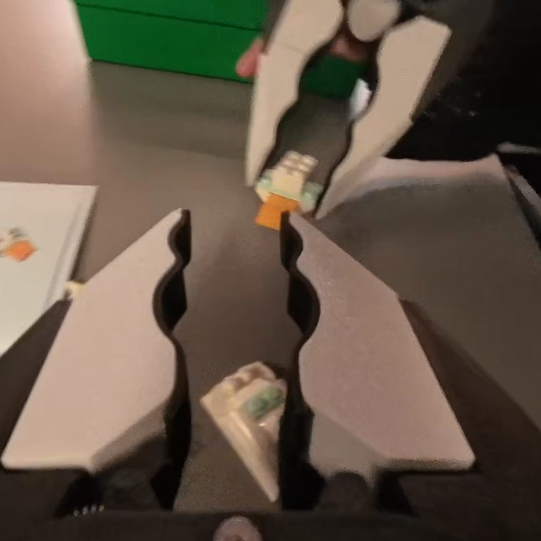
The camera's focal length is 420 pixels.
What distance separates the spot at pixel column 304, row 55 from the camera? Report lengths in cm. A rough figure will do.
20 cm, roughly.
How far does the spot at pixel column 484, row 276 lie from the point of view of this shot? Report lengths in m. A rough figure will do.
0.27 m, roughly.
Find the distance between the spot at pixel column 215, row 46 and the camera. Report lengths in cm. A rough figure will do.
I'd say 38 cm.
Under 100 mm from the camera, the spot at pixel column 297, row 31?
no
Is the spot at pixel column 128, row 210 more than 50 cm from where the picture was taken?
no
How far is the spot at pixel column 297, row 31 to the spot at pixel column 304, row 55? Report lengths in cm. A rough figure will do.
I get 1 cm.
